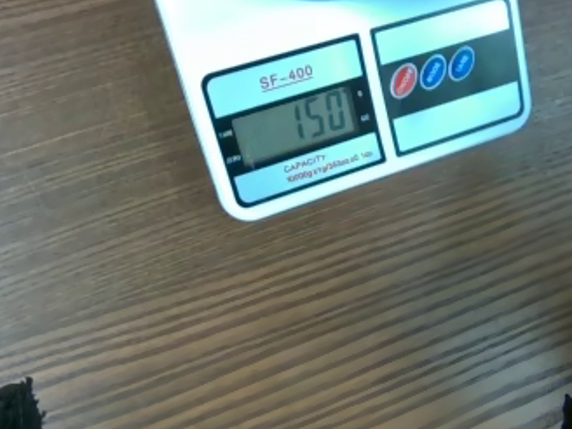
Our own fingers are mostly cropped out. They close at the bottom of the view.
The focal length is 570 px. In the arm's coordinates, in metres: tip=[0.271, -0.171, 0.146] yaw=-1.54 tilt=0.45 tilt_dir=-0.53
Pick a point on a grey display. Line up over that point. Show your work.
Grey display: at (309, 121)
Where the gripper would land: (225, 268)
Error right in the picture ~ 0.034 m
Error up in the picture ~ 0.063 m
Picture right, in the arm's axes = (cos(yaw), sin(yaw)) = (cos(-1.54), sin(-1.54)) = (0.031, -1.000)
Picture up, in the arm's axes = (-sin(yaw), cos(yaw)) = (1.000, 0.031)
Move = error right * picture right + error up * picture up = 0.034 * (0.031, -1.000) + 0.063 * (1.000, 0.031) = (0.064, -0.032) m
Target = tip + move = (0.271, -0.171) + (0.064, -0.032) = (0.335, -0.203) m
Length of the move = sqrt(0.064**2 + (-0.032)**2) = 0.072 m
Lined up before the move (within 0.02 m)? 0.072 >= 0.02, so no
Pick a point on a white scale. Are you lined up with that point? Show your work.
White scale: at (347, 86)
Where the gripper would land: (225, 268)
Error right in the picture ~ 0.049 m
Error up in the picture ~ 0.079 m
Picture right, in the arm's axes = (cos(yaw), sin(yaw)) = (cos(-1.54), sin(-1.54)) = (0.031, -1.000)
Picture up, in the arm's axes = (-sin(yaw), cos(yaw)) = (1.000, 0.031)
Move = error right * picture right + error up * picture up = 0.049 * (0.031, -1.000) + 0.079 * (1.000, 0.031) = (0.081, -0.047) m
Target = tip + move = (0.271, -0.171) + (0.081, -0.047) = (0.352, -0.218) m
Length of the move = sqrt(0.081**2 + (-0.047)**2) = 0.094 m
Lined up (within 0.02 m)? 0.094 >= 0.02, so no
